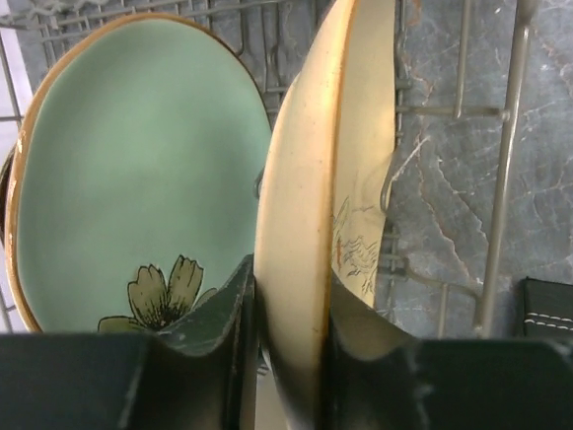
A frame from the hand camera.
viewer distance to the point at column 443, row 321: 27.2cm
the point at column 456, row 280 compared to the point at column 108, row 90, nearer: the point at column 108, row 90
range the point at column 218, row 167 to the point at column 2, row 41: 34.3cm
the point at column 218, row 167 vs the point at column 2, row 41 nearer: the point at column 218, row 167
distance from camera to the point at column 402, row 287: 27.9cm
the point at column 188, row 147 range from camera: 22.3cm
